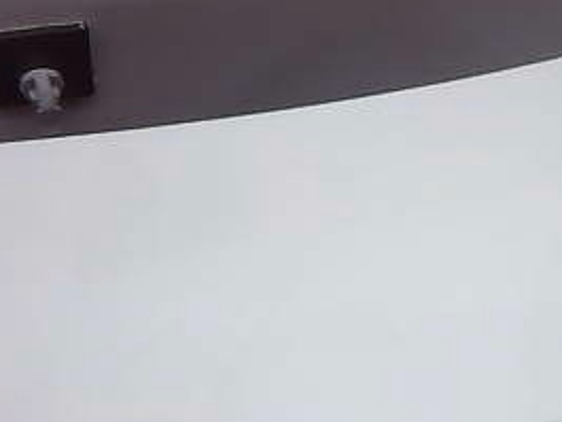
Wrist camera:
**Question:** Say which is more distant from the camera: the point at (x=196, y=71) or the point at (x=459, y=308).
**Answer:** the point at (x=196, y=71)

**Question:** distance from camera to the point at (x=34, y=348)?
**Answer:** 38.3 centimetres

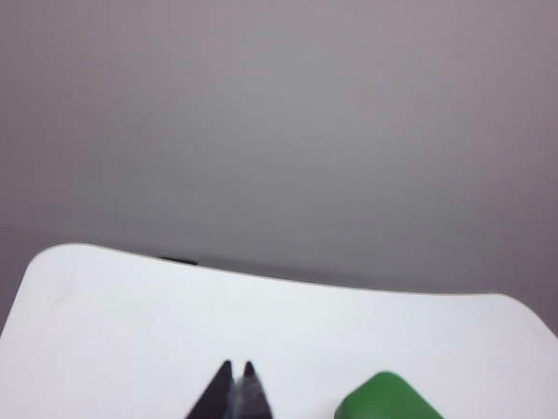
**Question:** Say which is more distant from the camera: the point at (x=187, y=125) or the point at (x=393, y=337).
**Answer:** the point at (x=187, y=125)

**Question:** distance from camera to the point at (x=164, y=170)?
**Answer:** 79.5 centimetres

